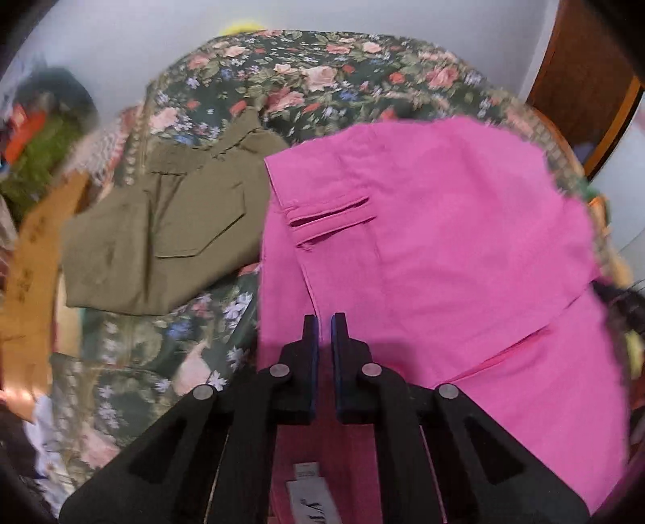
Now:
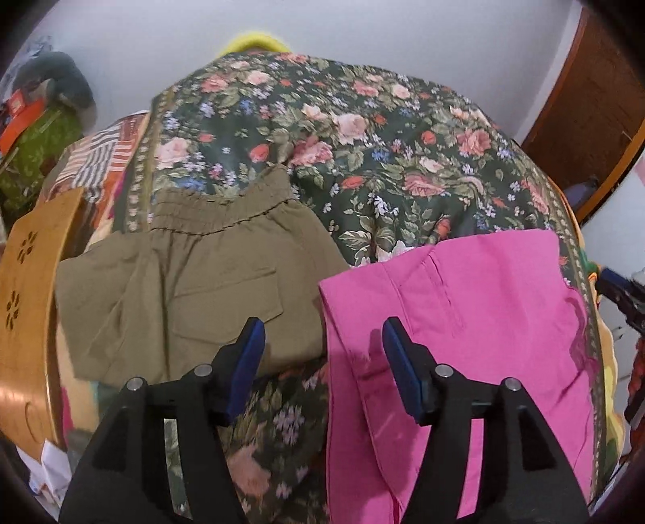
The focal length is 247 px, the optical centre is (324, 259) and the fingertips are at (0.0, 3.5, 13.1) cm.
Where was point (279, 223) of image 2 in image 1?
[247, 149]
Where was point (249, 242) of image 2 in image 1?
[222, 168]
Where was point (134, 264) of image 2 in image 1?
[127, 208]
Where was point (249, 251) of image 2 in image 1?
[221, 175]
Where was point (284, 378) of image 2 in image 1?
[242, 274]
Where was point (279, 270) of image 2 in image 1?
[245, 182]
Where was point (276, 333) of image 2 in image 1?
[237, 234]
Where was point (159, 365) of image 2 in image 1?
[139, 285]
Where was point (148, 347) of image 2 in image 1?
[131, 271]
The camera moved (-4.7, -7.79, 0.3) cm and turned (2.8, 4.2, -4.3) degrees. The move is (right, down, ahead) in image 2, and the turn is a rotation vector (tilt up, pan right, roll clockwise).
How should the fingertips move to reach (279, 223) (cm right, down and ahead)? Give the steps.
Match in image 1: (247, 149)
Lens distortion: too large to triangulate
Depth by eye ≈ 23.1 cm
Right of the camera = (x - centre x) · depth / focal length = (279 - 324) · 23.1 / 247 = -4.2 cm
Down from the camera = (y - centre y) · depth / focal length = (223 - 259) · 23.1 / 247 = -3.4 cm
From the fingertips = (right, down, depth) - fingertips = (-4.2, -3.4, 23.1) - (0.0, 3.5, 13.1) = (-4.2, -6.9, 10.0) cm
Between the fingers? no
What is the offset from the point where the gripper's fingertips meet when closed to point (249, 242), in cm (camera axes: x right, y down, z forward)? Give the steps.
Match in image 1: (222, 168)
Lens distortion: too large to triangulate
Depth by eye ≈ 22.9 cm
Right of the camera ≈ -7.2 cm
Down from the camera ≈ -1.6 cm
From the fingertips = (right, down, depth) - fingertips = (-7.2, -1.6, 22.9) - (0.0, 3.5, 13.1) = (-7.2, -5.1, 9.8) cm
Between the fingers? no
